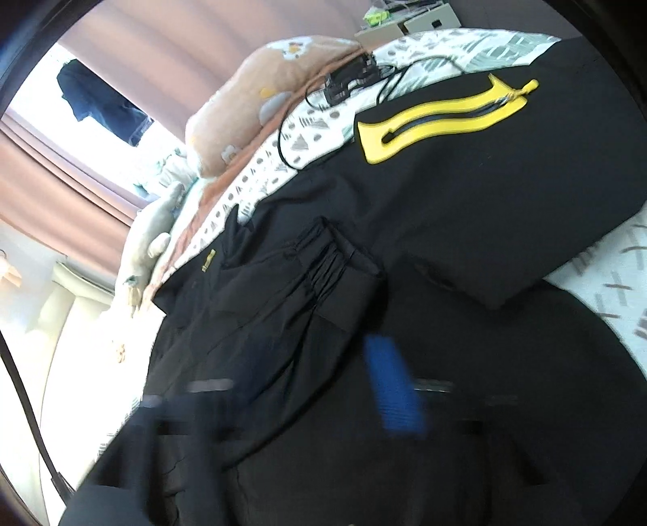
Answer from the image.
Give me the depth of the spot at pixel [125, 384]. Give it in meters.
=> Approx. 0.543 metres.
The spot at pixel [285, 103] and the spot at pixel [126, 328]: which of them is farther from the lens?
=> The spot at pixel [126, 328].
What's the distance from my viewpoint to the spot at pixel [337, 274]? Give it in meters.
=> Approx. 0.171 metres.
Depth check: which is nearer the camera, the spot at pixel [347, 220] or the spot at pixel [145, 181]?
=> The spot at pixel [347, 220].
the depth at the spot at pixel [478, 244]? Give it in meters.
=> Approx. 0.113 metres.
